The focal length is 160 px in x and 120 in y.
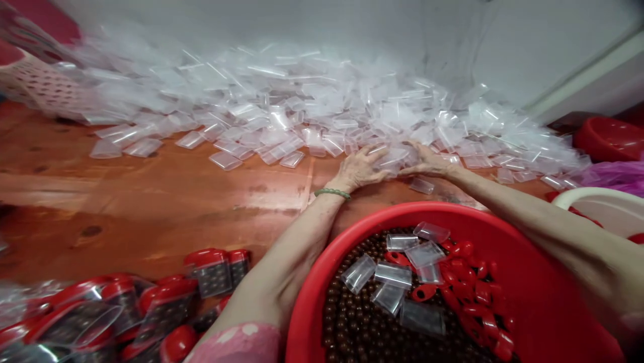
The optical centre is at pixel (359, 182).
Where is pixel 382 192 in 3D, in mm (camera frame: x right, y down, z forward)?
(51, 28, 355)

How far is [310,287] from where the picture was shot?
0.526 feet

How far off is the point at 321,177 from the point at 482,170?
433mm

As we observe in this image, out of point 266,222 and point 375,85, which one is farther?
point 375,85

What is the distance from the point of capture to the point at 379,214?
203mm

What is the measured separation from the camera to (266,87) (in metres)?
0.376

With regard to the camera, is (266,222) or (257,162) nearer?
(266,222)

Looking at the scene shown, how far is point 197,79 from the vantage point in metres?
0.357

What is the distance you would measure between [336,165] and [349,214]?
15.2 centimetres

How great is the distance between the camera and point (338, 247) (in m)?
0.180

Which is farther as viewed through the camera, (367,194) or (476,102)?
(476,102)

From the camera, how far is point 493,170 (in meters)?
0.451

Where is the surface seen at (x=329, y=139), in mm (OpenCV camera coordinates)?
(-73, -143, 398)

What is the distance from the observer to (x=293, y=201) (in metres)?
0.319

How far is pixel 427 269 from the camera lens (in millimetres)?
255

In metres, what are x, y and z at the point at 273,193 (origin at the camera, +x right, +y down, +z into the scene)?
(-0.172, 0.028, 0.324)

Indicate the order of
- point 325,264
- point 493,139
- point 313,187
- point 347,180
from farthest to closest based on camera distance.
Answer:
1. point 493,139
2. point 313,187
3. point 347,180
4. point 325,264

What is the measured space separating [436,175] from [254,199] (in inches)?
13.90

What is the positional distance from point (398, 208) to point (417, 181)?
18.5 centimetres

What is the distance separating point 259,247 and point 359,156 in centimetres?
27.4

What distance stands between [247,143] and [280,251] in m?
0.313

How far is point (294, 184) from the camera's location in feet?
1.119

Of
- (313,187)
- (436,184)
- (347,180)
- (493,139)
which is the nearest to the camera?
(347,180)
